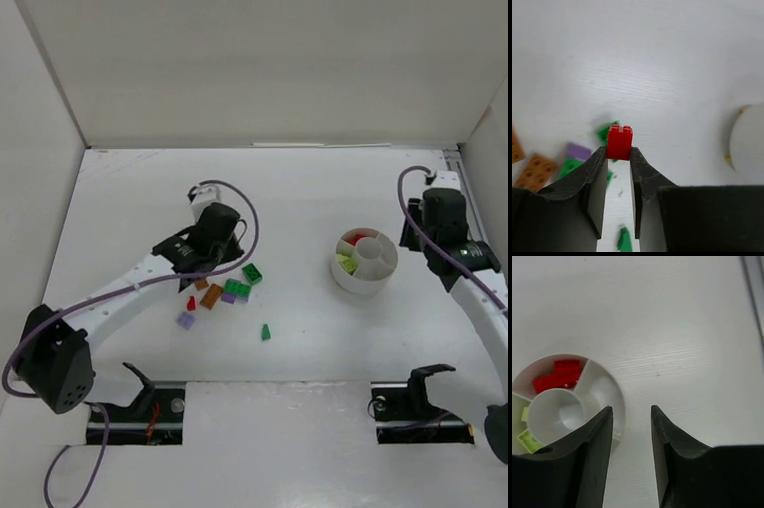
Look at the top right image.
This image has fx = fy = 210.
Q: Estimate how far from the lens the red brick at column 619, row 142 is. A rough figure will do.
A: 14 centimetres
